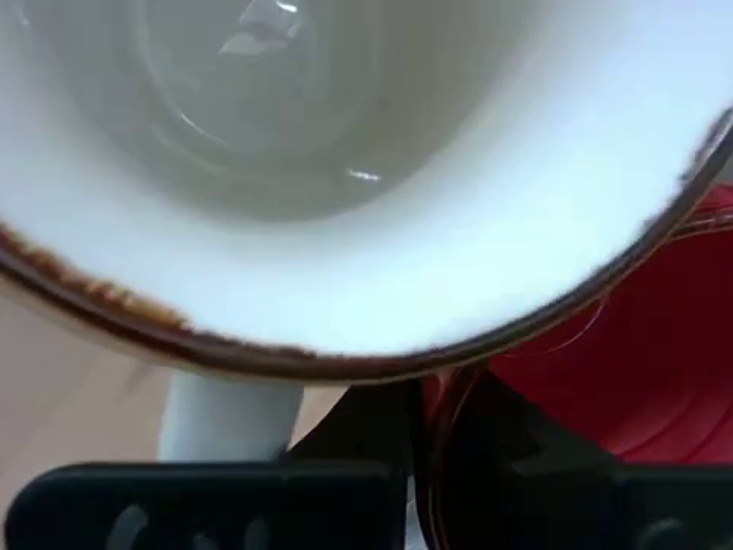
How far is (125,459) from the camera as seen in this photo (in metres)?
0.215

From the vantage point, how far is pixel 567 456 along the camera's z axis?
0.059 meters

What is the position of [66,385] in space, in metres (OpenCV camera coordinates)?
(-0.120, 0.044, 0.199)

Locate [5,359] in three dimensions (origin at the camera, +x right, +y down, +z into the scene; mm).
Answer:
(-137, 32, 190)

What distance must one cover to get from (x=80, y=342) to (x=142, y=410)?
0.038 metres

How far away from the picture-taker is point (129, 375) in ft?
0.674

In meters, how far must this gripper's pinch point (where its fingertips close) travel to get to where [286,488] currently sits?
0.077

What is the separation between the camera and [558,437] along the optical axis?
0.210 ft

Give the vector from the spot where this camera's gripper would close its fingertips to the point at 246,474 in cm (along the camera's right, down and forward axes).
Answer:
(-2.2, -0.6, -7.3)

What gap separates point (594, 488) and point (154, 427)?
212mm

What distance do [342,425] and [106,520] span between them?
3.6cm

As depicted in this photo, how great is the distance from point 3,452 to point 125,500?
21.6cm

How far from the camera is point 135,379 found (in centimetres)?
20.6

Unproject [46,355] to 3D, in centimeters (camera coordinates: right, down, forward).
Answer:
(-12.4, 3.1, 19.4)

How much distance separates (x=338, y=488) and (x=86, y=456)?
21.9 centimetres

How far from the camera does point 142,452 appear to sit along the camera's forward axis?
216 mm

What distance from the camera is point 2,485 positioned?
203 mm

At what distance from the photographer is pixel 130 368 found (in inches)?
8.06

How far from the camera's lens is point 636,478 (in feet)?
0.115

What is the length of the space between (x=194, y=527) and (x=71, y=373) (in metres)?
0.195
